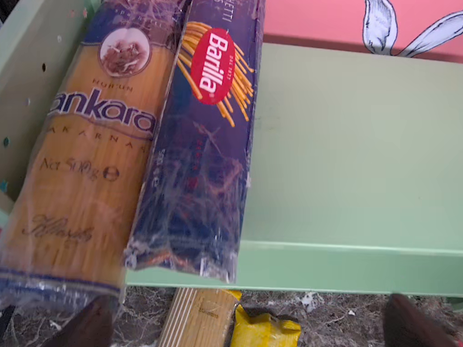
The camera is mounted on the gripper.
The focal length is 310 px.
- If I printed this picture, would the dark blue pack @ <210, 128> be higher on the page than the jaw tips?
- Yes.
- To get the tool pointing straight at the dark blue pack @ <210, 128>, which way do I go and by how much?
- 0.021 m to the left and 0.002 m up in the gripper frame.
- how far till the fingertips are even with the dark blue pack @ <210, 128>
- Close to 0.121 m.
